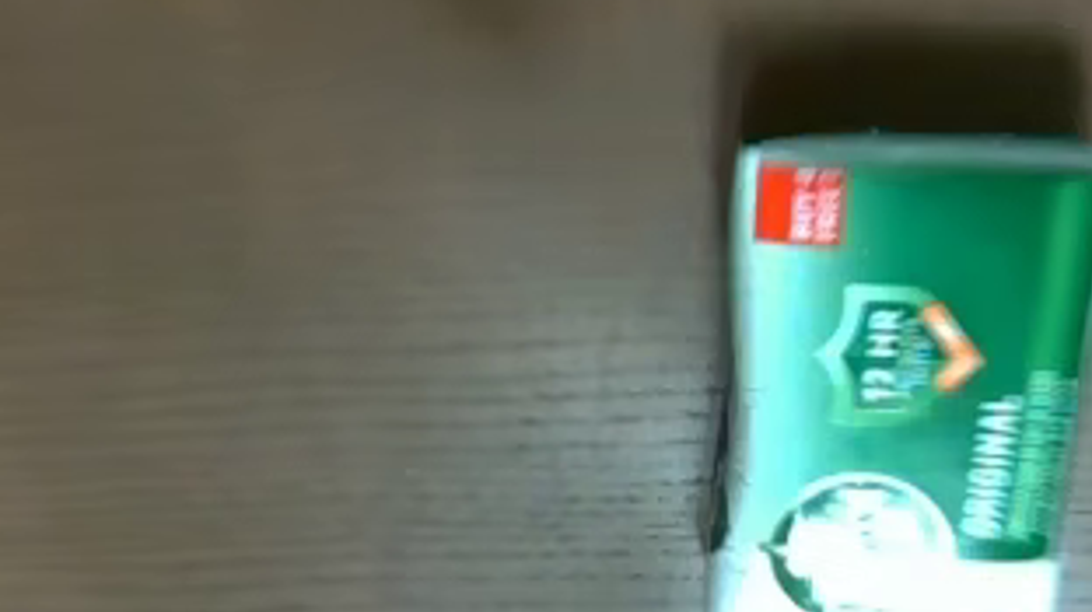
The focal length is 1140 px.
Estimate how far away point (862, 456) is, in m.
0.172
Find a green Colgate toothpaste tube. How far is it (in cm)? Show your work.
Location: (929, 250)
Edges: (733, 394), (1075, 414)
Apparent size = sqrt((1075 - 733)^2 + (414 - 394)^2) = 343 px
Actual size ≈ 5.1 cm
Distance = focal length * actual size / apparent size = 1140 * 5.1 / 343 = 17.0 cm
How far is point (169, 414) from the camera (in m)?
0.209
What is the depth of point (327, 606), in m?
0.223
